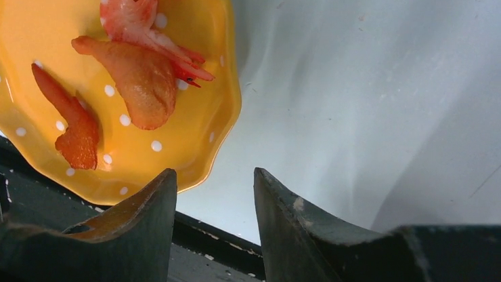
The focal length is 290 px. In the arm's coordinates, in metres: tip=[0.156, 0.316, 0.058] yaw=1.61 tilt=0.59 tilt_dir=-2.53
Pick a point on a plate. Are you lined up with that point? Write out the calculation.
Plate: at (21, 15)
Spot straight below the gripper: (239, 143)
Error right in the image ≈ -0.146 m
Error up in the image ≈ 0.077 m
Image right, in the arm's axes = (cos(yaw), sin(yaw)) = (cos(1.61), sin(1.61)) = (-0.039, 0.999)
Image up, in the arm's axes = (-sin(yaw), cos(yaw)) = (-0.999, -0.039)
Move = error right * image right + error up * image up = -0.146 * (-0.039, 0.999) + 0.077 * (-0.999, -0.039) = (-0.071, -0.149) m
Goal = tip + move = (0.156, 0.316) + (-0.071, -0.149) = (0.085, 0.167) m
Distance to move = sqrt((-0.071)^2 + (-0.149)^2) = 0.165 m
Lined up (within 0.02 m)? 0.165 >= 0.02, so no
